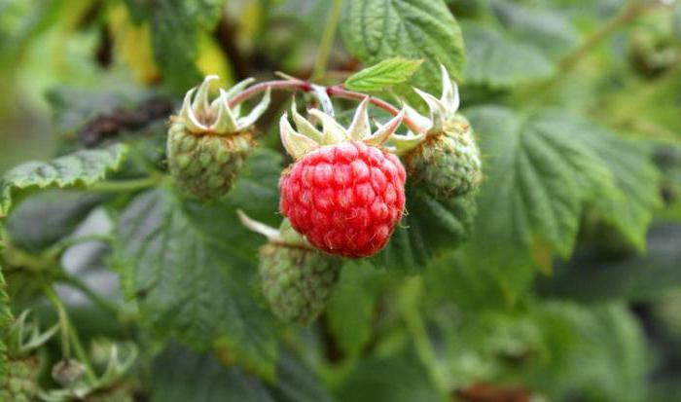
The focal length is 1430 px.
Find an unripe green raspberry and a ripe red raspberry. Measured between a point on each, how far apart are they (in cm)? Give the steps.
Unripe green raspberry: at (441, 147), depth: about 22.6 cm
Ripe red raspberry: at (344, 198), depth: about 21.6 cm
Offset across the image: about 1.7 cm
Depth offset = 22.6 - 21.6 = 1.0 cm
Straight-line distance = sqrt(offset across the image^2 + depth offset^2) = sqrt(1.7^2 + 1.0^2) = 2.0 cm
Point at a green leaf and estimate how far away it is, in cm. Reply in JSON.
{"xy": [199, 269], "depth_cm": 26.1}
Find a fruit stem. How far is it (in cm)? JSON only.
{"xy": [329, 91], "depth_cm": 23.0}
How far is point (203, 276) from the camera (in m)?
0.261
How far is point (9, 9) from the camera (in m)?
0.385
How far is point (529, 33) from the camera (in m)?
0.345
